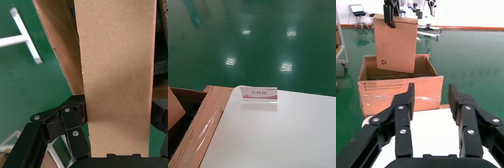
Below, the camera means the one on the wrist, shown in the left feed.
Operator: which is nearer, the point at <18, 71> or the point at <20, 15>
Robot: The point at <20, 15>
Operator: How far does the point at <2, 97> lie from the point of view of this shot (m)?
Robot: 2.03 metres
Operator: What is the direct line distance between the point at <20, 15> and the point at <2, 97> (m)?
Robot: 1.08 metres
Operator: Which is at a greater distance from the camera, the point at <158, 57> or the point at <55, 83>?
Robot: The point at <55, 83>
Operator: If I'm looking through this camera, how far away is the point at <52, 58> (m)?
Robot: 1.50 metres
